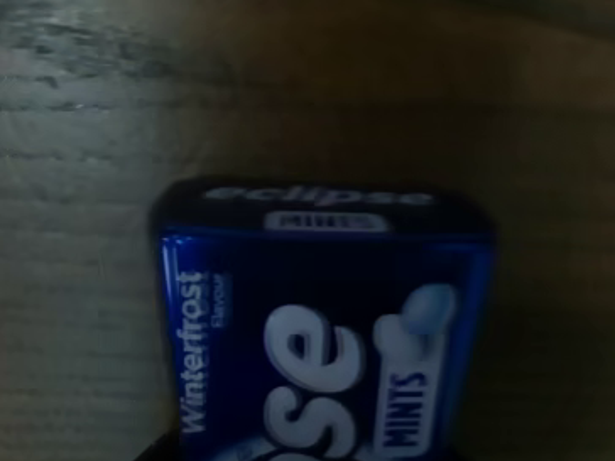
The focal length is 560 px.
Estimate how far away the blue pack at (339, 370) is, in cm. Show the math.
Physical size ≈ 3.5 cm
Endpoints: (174, 370), (465, 370)
Size in pixels = 465 − 174 = 291 px
Depth = focal length × physical size / size in pixels = 560 × 3.5 / 291 = 6.7 cm
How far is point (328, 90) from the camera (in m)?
0.08
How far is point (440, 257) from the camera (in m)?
0.06
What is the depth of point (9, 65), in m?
0.07
